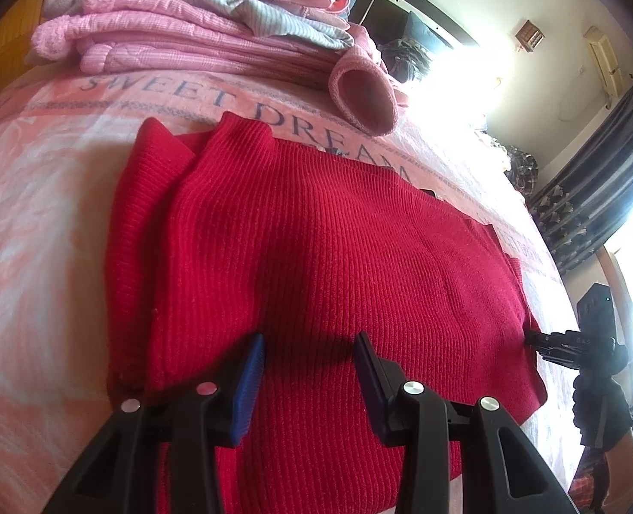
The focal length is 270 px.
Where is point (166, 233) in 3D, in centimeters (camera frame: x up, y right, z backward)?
(1.1, -6.7, -10.5)

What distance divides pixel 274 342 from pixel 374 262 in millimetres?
78

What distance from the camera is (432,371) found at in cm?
13.9

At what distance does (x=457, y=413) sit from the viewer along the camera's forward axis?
68 mm

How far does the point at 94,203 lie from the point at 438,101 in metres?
1.49

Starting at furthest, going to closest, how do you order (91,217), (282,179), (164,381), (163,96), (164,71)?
(164,71) → (163,96) → (282,179) → (91,217) → (164,381)

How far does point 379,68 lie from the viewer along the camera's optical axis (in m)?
0.26

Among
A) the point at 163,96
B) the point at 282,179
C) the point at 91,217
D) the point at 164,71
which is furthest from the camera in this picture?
the point at 164,71

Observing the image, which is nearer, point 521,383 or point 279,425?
point 279,425

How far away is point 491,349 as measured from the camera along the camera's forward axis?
0.18 m

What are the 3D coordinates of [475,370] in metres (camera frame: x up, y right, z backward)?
(-0.083, 0.120, -0.158)

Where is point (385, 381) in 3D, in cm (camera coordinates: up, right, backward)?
(-4.2, 2.4, -8.1)

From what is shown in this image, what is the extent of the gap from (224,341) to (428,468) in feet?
0.28

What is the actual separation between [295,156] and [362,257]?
10.0cm

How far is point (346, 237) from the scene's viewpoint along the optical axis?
15.5cm

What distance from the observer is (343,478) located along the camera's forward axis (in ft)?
0.28

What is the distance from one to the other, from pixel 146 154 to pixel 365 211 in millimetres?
152

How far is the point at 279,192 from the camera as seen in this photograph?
0.15 meters

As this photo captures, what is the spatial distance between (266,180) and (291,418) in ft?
0.44

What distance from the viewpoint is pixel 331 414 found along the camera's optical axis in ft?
0.34

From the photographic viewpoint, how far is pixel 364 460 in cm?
9.4

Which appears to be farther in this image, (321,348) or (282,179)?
(282,179)

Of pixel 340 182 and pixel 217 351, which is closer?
pixel 217 351
